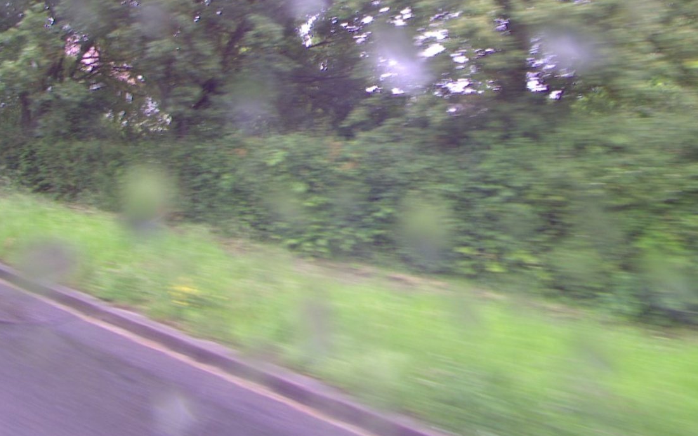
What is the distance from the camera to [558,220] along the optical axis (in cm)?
977

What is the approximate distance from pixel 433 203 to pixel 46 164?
11.2m

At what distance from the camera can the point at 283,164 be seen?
11794mm

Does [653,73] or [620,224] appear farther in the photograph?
[653,73]

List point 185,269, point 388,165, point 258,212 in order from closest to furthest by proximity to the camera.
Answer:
point 185,269 < point 388,165 < point 258,212

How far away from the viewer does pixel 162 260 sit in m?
7.33

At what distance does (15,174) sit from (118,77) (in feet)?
17.4

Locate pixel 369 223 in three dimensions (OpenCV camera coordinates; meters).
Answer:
(0.36, 0.09, 10.83)

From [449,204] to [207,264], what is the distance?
4040 mm

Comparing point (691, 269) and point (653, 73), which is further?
point (653, 73)

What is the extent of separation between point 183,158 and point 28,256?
19.1 ft

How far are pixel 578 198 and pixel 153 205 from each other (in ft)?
29.8

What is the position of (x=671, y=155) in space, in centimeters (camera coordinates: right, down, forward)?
(437, -83, 842)

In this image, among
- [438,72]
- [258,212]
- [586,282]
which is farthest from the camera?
[258,212]

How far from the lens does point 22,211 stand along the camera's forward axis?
9.95 m

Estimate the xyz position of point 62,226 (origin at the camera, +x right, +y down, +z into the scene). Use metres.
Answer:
(-4.11, 0.11, 9.05)

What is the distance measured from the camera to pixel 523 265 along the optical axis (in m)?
9.39

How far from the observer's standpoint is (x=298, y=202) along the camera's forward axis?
37.9 ft

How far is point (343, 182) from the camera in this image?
11.1 m

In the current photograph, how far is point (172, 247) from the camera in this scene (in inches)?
310

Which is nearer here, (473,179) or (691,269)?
(691,269)

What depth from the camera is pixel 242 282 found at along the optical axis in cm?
768

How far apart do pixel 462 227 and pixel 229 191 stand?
5001 mm
